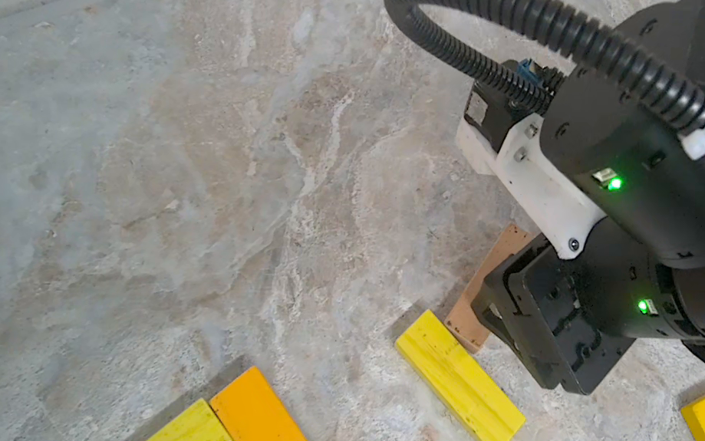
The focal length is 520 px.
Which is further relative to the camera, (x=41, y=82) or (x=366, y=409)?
(x=41, y=82)

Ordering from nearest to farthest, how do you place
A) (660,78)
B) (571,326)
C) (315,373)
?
1. (660,78)
2. (571,326)
3. (315,373)

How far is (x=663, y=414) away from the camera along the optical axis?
1.024 feet

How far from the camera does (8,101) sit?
1.291ft

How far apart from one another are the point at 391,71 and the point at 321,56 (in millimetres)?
55

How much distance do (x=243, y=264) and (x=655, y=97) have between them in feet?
0.943

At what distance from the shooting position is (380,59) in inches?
16.39

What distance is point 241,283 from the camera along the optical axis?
346mm

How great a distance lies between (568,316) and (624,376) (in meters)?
0.138

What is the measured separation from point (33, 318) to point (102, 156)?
100 millimetres

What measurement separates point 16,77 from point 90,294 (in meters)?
0.156

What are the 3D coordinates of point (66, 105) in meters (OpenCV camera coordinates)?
(-0.179, -0.072, 0.393)

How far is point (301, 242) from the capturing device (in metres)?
0.357

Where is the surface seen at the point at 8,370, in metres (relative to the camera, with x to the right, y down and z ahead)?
(-0.176, 0.074, 0.329)

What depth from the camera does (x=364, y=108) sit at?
0.398 meters

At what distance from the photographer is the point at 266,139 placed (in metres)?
0.386

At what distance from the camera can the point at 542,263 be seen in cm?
22.8

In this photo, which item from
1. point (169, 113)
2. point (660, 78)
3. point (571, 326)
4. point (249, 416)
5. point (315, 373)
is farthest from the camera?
point (169, 113)

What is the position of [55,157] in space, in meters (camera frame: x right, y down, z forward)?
(-0.178, -0.038, 0.378)

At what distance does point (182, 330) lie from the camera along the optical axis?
336 millimetres

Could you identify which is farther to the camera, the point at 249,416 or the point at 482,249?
the point at 482,249

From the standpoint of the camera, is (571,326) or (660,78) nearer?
(660,78)

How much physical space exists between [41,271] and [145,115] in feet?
0.359
